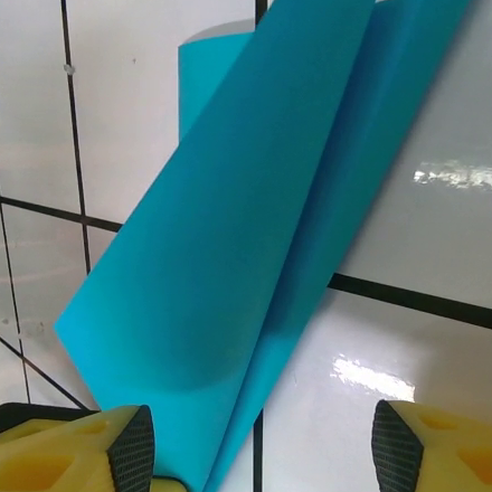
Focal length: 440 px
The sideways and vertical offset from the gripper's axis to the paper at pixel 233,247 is 0.3 inches to the left and 1.3 inches up.
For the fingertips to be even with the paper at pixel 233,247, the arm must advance 0.7 inches.
